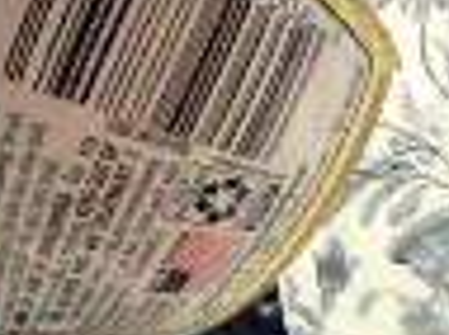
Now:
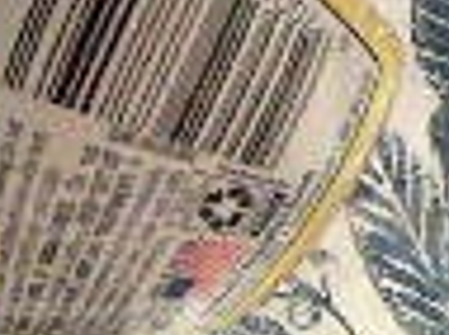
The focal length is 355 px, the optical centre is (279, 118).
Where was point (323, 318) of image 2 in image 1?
[434, 160]
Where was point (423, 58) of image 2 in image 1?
out of view
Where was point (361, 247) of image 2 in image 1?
out of view
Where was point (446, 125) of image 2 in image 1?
out of view
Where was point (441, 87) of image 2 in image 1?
out of view
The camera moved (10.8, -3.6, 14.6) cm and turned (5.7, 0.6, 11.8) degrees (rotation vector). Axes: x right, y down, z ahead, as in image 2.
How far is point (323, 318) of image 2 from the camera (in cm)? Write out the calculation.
In image 1: (434, 160)
Lens distortion: too large to triangulate
Estimated depth ≈ 11.3 cm
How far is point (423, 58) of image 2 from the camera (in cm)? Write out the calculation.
In image 1: out of view, so can't triangulate
Estimated depth ≈ 11.2 cm
